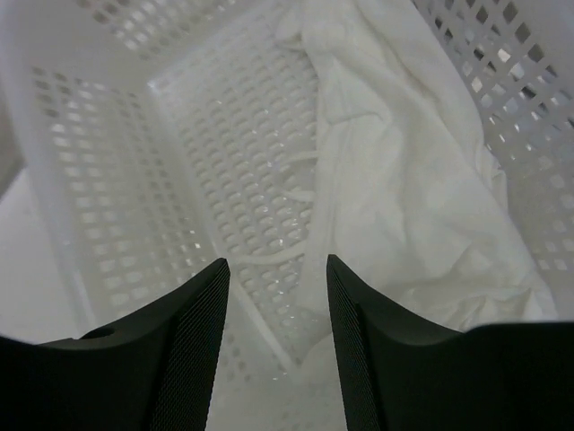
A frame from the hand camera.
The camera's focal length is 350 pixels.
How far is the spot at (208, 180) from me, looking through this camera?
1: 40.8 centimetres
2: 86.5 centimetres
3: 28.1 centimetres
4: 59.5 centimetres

3

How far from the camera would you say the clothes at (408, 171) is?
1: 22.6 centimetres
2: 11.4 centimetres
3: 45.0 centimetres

1

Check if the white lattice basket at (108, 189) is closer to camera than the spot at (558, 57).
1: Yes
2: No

2

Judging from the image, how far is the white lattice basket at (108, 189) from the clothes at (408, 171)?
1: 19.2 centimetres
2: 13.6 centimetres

1

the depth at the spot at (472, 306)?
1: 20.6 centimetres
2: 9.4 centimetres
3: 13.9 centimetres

1

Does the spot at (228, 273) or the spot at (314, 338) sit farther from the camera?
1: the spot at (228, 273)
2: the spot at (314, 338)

2

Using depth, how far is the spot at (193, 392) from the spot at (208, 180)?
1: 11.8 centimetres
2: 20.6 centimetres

2

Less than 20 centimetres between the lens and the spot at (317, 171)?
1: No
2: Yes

1

